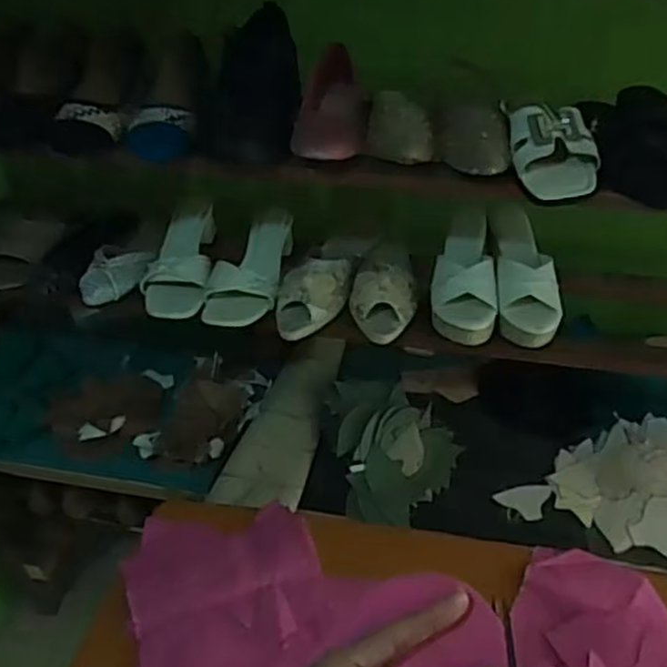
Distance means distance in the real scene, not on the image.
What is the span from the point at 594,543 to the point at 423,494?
0.240m

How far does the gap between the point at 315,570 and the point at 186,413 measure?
368mm

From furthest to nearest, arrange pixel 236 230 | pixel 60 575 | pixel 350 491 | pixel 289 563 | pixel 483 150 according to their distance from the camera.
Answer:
pixel 60 575
pixel 236 230
pixel 350 491
pixel 289 563
pixel 483 150

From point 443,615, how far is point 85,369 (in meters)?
0.927

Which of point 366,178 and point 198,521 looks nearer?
point 366,178

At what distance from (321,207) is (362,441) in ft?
1.392

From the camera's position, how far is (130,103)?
85.8cm

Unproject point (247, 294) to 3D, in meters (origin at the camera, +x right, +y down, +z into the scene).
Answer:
(-0.114, -0.052, 0.967)

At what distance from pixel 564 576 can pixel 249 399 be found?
1.815 ft

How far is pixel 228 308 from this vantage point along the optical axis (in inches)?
37.65

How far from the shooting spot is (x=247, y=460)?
40.27 inches

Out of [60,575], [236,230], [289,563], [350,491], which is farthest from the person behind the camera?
[60,575]

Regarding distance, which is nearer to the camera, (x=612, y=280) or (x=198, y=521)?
(x=198, y=521)

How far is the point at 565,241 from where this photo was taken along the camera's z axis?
4.160 feet

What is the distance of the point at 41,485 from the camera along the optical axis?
4.094 ft

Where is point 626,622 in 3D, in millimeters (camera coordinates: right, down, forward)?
(319, 315, 781)

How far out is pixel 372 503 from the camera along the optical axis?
3.318 ft

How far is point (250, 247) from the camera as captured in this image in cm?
100.5

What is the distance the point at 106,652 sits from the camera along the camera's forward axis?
2.419 feet

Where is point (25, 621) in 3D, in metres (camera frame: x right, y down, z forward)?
(-0.632, 0.593, 1.485)

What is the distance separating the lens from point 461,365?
1.193 m

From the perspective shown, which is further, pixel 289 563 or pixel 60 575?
pixel 60 575

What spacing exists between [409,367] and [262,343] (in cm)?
24.8
